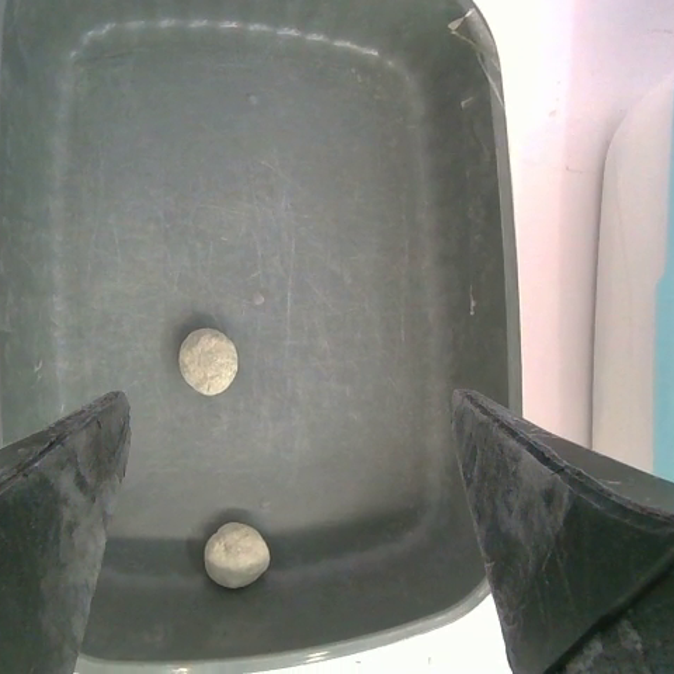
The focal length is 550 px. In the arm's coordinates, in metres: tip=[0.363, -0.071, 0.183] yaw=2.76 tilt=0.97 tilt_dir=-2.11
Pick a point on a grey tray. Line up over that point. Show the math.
Grey tray: pixel (275, 174)
Where the gripper would land: (227, 393)
Offset right in the picture: about 0.028 m
Offset up in the picture: about 0.127 m
Picture right, in the arm's axes = (cos(yaw), sin(yaw)) = (cos(2.76), sin(2.76)) = (-0.928, 0.372)
Picture up, in the arm's axes = (-sin(yaw), cos(yaw)) = (-0.372, -0.928)
Move = offset right * picture right + offset up * picture up = 0.028 * (-0.928, 0.372) + 0.127 * (-0.372, -0.928) = (-0.073, -0.107) m
Target = tip + move = (0.363, -0.071) + (-0.073, -0.107) = (0.290, -0.178) m
Distance to move = sqrt((-0.073)^2 + (-0.107)^2) = 0.130 m
Lined up before the move (within 0.02 m)? 0.130 >= 0.02, so no
